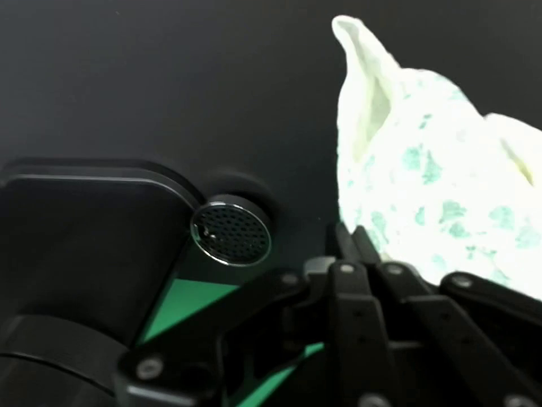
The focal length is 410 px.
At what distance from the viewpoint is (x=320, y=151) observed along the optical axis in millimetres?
400

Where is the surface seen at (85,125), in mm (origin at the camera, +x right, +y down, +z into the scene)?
(-195, -82, 438)

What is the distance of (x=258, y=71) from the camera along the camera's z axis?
0.362 m

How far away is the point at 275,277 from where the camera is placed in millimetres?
119

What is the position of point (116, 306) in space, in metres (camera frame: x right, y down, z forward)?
(-0.128, 0.085, 0.343)

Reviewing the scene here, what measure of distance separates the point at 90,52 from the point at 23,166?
0.191 m

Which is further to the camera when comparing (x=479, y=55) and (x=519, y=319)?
(x=479, y=55)

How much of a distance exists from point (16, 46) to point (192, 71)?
0.571 ft

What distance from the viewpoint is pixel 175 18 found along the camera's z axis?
34.7 cm

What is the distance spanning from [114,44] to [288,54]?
0.520ft

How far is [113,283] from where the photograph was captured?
1.177 feet

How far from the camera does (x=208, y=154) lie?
1.408 feet

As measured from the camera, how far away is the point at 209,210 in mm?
434

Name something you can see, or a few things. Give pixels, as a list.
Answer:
- cloth [457,181]

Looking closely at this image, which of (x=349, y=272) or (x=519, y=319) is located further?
(x=349, y=272)

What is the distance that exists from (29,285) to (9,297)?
0.053 feet

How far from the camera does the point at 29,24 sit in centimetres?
37.8

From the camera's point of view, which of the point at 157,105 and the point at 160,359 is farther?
the point at 157,105
